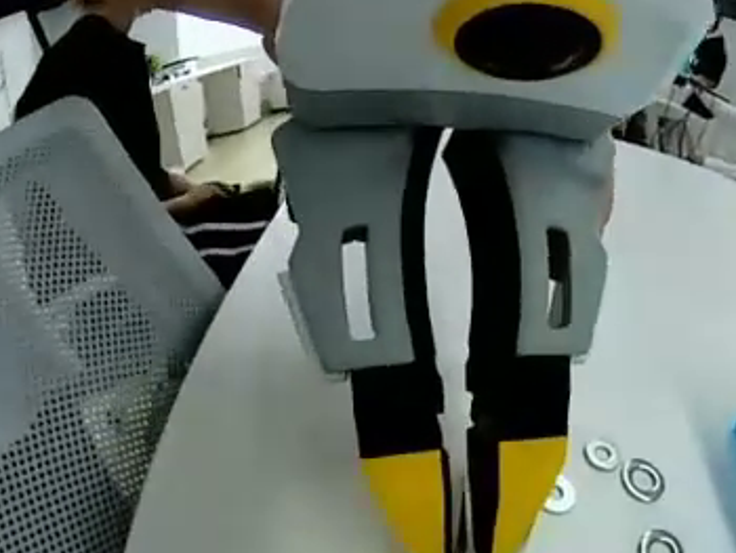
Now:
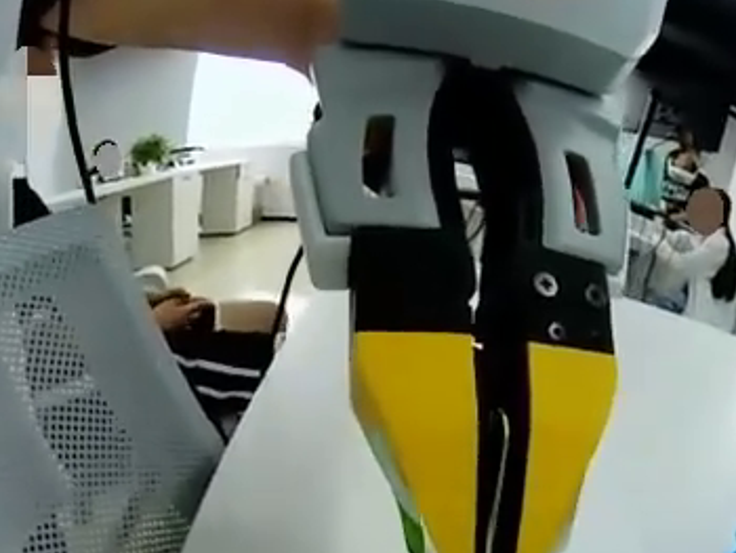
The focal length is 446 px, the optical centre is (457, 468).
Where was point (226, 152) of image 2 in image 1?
[223, 56]
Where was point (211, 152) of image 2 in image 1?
[207, 59]
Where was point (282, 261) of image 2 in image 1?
hidden
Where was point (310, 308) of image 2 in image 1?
hidden
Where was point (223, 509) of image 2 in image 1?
[228, 349]
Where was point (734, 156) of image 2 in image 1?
out of view
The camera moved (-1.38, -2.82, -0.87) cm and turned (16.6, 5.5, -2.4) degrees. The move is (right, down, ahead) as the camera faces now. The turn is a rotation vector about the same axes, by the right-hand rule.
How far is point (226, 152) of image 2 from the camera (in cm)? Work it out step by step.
Match in image 1: (223, 56)
Lens distortion: too large to triangulate
Depth ~ 312.4 cm
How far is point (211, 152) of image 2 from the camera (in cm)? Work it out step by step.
Match in image 1: (207, 59)
Lens distortion: too large to triangulate
Depth ~ 310.3 cm
